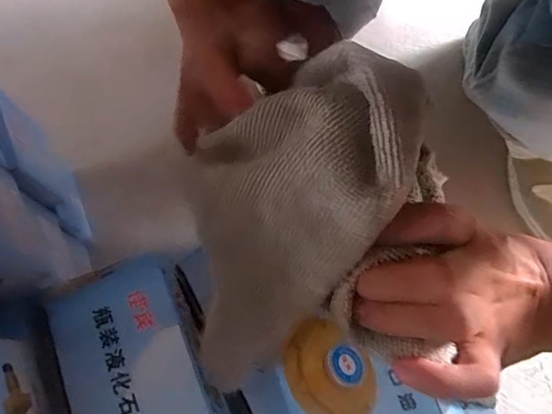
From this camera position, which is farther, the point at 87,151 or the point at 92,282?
the point at 87,151

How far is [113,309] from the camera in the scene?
28.2cm

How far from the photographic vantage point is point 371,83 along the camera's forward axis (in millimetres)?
180

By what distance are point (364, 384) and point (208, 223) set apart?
103 mm

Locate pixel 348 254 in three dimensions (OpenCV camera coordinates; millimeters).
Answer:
(29, 19, 189)

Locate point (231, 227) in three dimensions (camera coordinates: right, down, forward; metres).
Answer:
(-0.020, 0.010, 0.220)

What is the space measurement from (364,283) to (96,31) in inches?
18.55

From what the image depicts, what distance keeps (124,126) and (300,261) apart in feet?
1.130

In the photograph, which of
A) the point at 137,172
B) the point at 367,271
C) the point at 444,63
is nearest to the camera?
the point at 367,271

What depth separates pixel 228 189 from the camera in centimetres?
21.6

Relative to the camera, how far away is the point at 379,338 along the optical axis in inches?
7.93

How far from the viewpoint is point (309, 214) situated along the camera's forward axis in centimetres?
19.0

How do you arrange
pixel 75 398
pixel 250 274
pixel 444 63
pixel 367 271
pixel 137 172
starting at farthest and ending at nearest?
pixel 444 63 → pixel 137 172 → pixel 75 398 → pixel 250 274 → pixel 367 271

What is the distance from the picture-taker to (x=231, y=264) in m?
0.226

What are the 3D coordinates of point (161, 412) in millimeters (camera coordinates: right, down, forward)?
(-65, 116, 265)

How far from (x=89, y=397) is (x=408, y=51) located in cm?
45.0

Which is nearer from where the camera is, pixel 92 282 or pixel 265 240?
pixel 265 240

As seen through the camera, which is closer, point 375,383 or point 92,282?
point 375,383

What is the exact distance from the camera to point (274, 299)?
8.39 inches

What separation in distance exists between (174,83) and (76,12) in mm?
170

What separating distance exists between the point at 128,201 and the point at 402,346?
0.304m

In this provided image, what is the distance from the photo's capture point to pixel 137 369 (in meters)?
0.271

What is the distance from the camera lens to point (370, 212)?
0.179m
